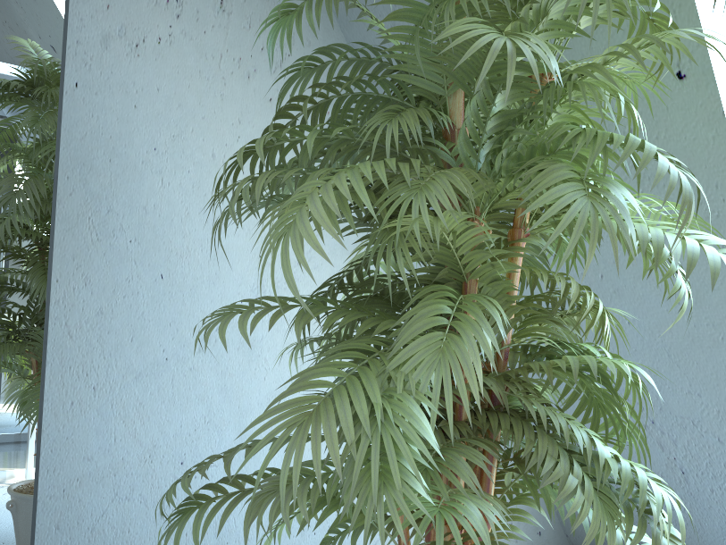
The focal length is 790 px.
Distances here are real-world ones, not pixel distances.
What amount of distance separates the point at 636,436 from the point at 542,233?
42cm

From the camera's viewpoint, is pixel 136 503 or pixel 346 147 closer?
pixel 346 147

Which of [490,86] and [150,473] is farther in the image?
[150,473]

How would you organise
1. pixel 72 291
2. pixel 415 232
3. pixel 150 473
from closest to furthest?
pixel 415 232, pixel 72 291, pixel 150 473

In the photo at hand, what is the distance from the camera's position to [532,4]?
1.27 metres

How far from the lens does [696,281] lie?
2.10 m

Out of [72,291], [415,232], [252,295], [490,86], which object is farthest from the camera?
[252,295]

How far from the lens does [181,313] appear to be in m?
2.18

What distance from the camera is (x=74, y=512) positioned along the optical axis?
6.57ft

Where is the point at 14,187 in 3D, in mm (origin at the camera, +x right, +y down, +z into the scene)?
(-839, -205, 1924)

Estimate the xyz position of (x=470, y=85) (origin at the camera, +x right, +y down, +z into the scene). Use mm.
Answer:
(214, -373, 1587)

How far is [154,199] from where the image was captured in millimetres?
2131

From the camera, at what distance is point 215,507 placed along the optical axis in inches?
48.5

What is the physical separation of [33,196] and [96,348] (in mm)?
411

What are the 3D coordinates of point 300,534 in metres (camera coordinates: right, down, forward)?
(-0.19, 0.81, 2.44)

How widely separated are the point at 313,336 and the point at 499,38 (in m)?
1.61

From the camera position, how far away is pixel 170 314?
2161 mm

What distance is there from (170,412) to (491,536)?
108cm

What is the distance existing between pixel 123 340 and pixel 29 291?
0.26m

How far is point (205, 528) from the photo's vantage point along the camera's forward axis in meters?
1.21

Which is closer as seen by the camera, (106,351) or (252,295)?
(106,351)

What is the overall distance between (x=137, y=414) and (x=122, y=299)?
0.31 meters

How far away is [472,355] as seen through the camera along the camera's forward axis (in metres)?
1.07
